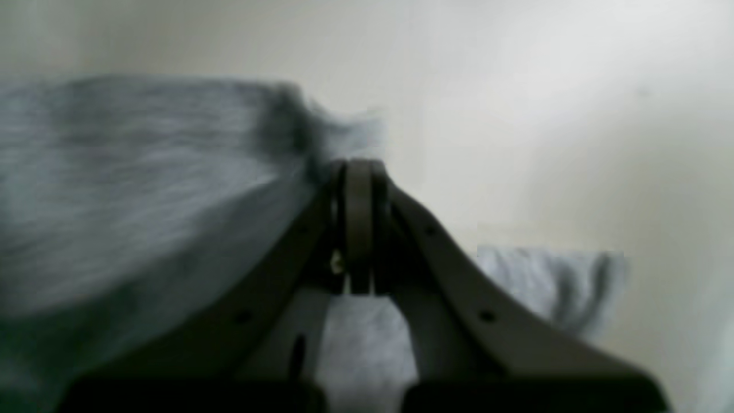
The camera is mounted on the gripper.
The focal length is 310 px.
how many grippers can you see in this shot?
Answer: There is one gripper in view.
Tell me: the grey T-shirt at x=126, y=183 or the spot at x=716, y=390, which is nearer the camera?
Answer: The grey T-shirt at x=126, y=183
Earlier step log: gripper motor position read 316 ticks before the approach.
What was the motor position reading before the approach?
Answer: It read 316 ticks.
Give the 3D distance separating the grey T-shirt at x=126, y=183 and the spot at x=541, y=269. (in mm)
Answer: About 180 mm
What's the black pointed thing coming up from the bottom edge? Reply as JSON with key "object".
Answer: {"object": "gripper"}
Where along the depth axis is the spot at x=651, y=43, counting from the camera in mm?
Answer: About 138 mm
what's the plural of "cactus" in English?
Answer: Cacti or cactuses
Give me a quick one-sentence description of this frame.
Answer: A blurry wrist-camera view shows a dark gripper in front of crumpled grey-blue fabric on a pale surface.
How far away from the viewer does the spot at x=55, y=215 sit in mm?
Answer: About 109 mm
